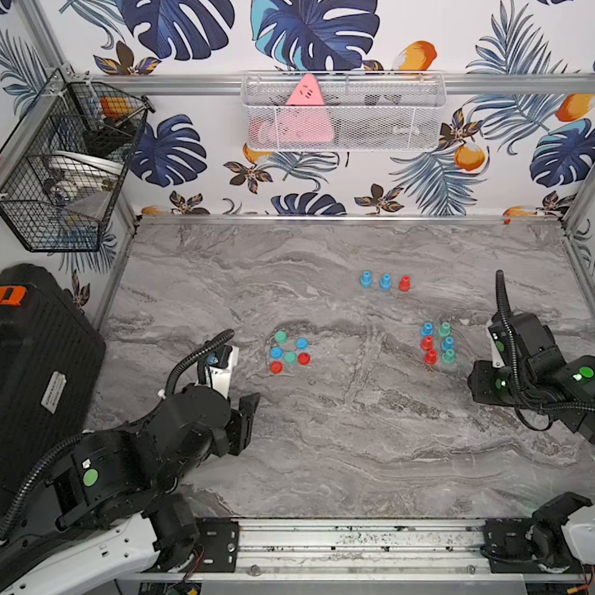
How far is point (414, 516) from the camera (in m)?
0.80
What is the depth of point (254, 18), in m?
0.87
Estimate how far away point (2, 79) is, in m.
0.79
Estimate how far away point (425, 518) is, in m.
0.80
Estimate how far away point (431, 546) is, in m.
0.77
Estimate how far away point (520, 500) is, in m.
0.81
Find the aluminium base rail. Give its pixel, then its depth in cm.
(271, 548), 77.2 cm
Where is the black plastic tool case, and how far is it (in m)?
(33, 364), 0.742 m
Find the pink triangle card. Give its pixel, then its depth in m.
(305, 116), 0.930 m
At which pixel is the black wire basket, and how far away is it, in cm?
(59, 184), 84.4 cm
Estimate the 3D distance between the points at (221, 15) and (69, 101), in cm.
35.7
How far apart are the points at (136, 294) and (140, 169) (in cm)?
31.9
